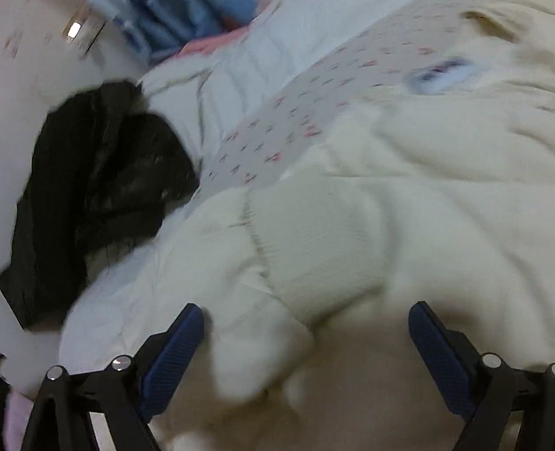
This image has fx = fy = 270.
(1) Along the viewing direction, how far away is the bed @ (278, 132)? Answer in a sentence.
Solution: Along the camera's viewing axis, the bed @ (278, 132) is 34.0 centimeters out.
